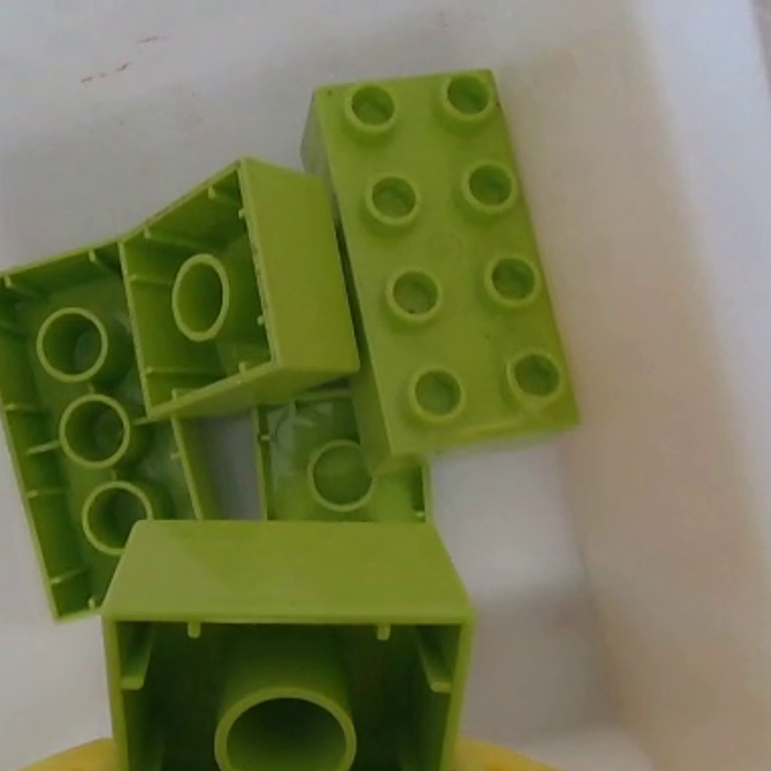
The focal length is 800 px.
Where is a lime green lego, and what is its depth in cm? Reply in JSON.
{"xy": [466, 365], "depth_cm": 12.4}
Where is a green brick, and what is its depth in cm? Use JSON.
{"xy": [286, 658], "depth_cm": 7.2}
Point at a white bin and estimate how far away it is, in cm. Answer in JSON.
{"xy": [668, 565], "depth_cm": 11.1}
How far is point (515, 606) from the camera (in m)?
0.15
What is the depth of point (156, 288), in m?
0.13
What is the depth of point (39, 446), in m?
0.14
